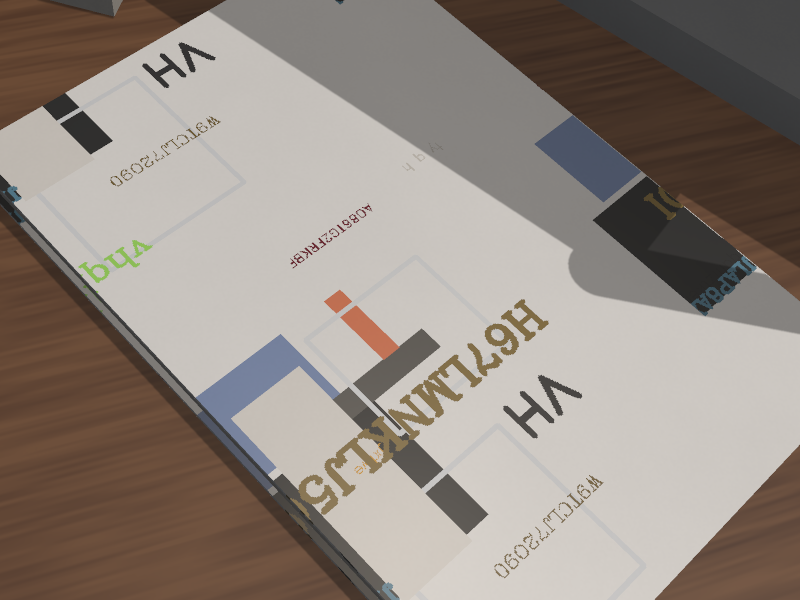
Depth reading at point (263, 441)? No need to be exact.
around 24 centimetres

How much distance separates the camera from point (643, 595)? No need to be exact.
around 23 centimetres

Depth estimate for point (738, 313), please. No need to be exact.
around 27 centimetres

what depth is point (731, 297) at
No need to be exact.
around 27 centimetres

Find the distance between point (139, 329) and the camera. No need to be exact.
around 25 centimetres

